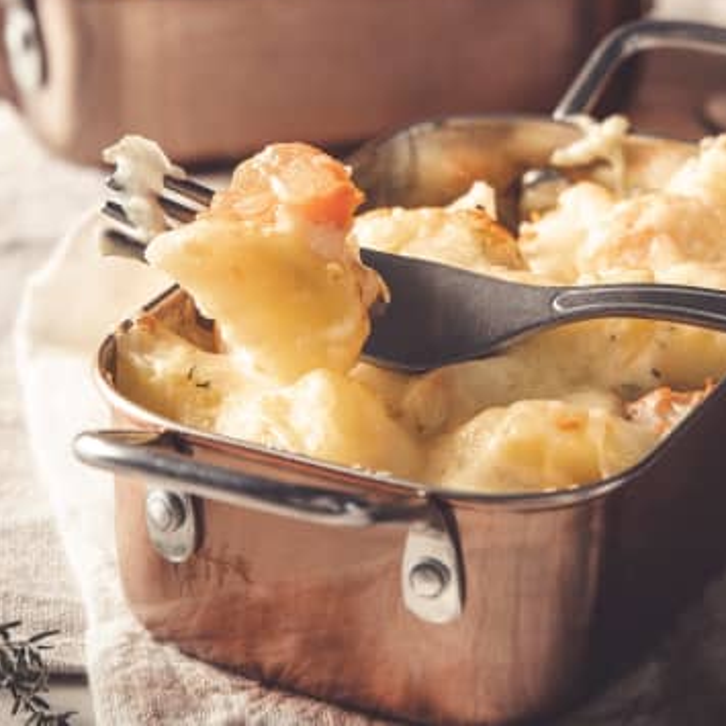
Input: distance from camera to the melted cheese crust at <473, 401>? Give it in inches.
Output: 19.9 inches
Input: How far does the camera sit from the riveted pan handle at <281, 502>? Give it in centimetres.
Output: 45.8 centimetres
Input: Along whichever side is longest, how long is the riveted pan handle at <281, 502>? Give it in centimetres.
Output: 6.3 centimetres
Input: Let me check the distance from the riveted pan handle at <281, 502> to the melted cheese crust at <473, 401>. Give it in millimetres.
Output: 57 millimetres
